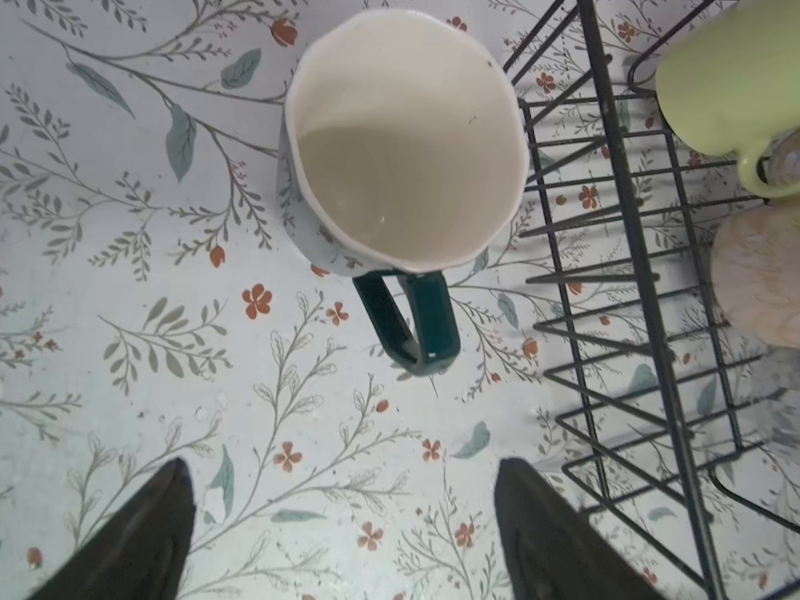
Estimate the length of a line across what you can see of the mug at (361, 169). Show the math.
Actual span ≈ 7.7 cm
Endpoints: (280, 136), (503, 228)
Apparent span = sqrt((503 - 280)^2 + (228 - 136)^2) = 241 px
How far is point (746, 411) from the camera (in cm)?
29.8
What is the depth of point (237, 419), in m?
0.214
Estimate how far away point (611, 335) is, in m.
0.279
